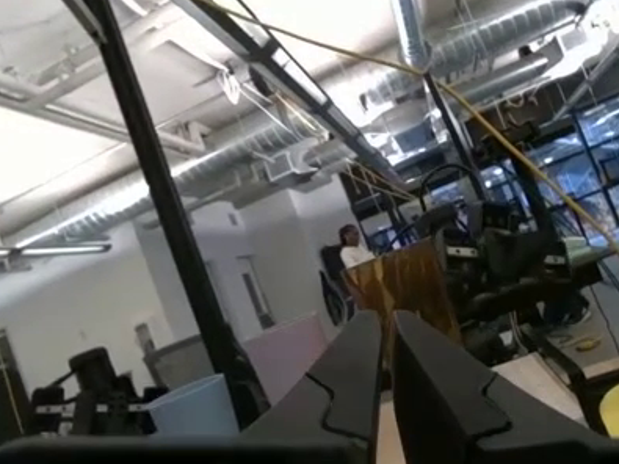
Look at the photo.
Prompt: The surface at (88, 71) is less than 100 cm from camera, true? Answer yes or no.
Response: no

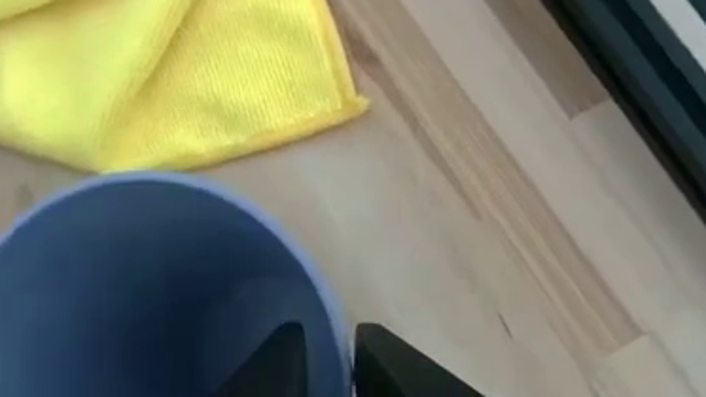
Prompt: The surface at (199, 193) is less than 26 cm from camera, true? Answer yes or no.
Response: yes

